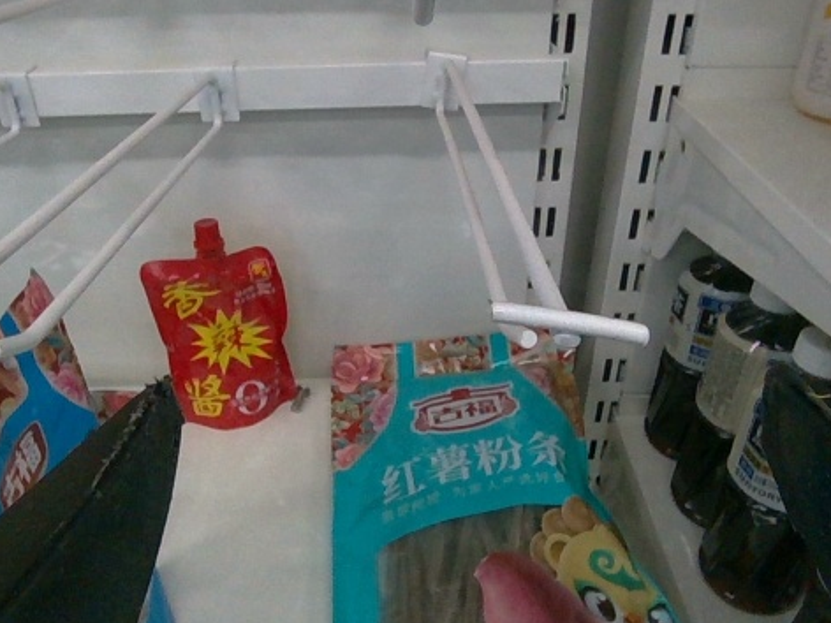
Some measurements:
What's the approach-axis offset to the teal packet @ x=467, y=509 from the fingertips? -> 0.218 meters.
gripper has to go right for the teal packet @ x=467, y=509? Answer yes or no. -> Yes.
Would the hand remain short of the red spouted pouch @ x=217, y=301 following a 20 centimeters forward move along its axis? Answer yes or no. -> Yes.
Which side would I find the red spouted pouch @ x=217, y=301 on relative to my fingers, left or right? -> Left.
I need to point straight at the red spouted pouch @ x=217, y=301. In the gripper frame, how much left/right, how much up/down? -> Left 0.143 meters, down 0.226 meters.
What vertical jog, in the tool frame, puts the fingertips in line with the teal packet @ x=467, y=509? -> Down 0.287 meters.
